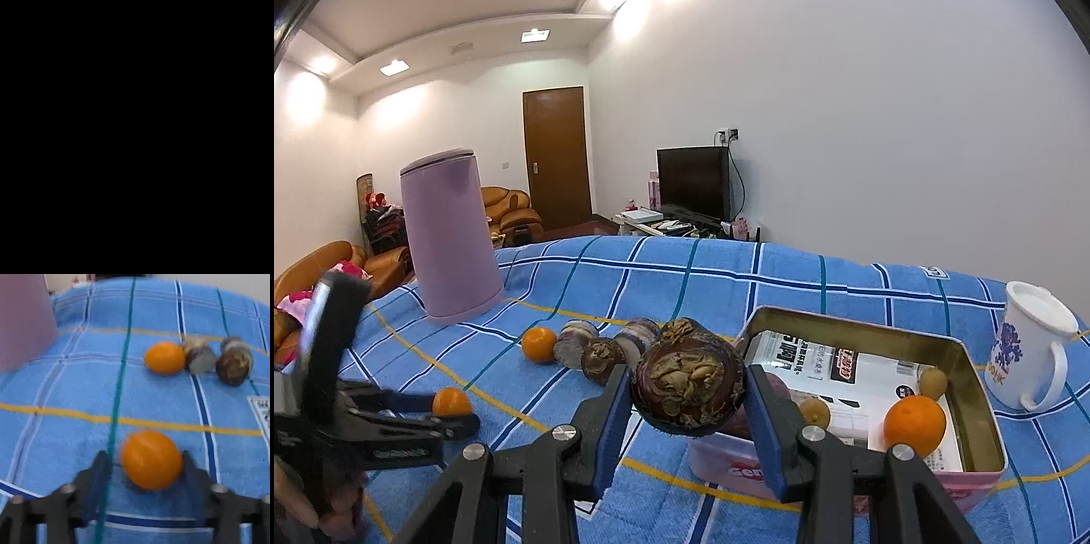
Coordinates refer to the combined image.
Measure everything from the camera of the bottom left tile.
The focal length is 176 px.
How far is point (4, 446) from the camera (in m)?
0.120
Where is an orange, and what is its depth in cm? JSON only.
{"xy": [152, 459], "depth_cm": 9.7}
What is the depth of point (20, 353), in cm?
18.4
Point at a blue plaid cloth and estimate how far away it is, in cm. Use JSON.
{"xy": [34, 387], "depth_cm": 16.5}
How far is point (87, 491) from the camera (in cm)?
7.5
